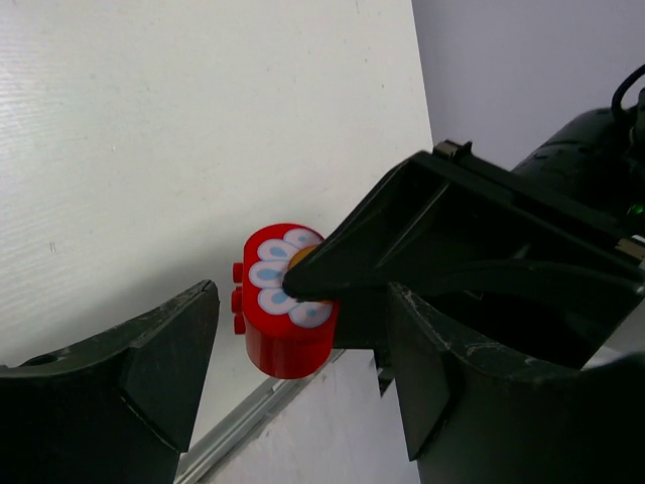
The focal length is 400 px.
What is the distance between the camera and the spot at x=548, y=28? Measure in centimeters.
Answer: 61.9 cm
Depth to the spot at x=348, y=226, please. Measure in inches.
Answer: 6.7 in
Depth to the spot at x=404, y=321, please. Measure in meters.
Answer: 0.116 m
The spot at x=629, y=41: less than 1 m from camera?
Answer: yes
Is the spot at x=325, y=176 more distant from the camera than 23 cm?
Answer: yes
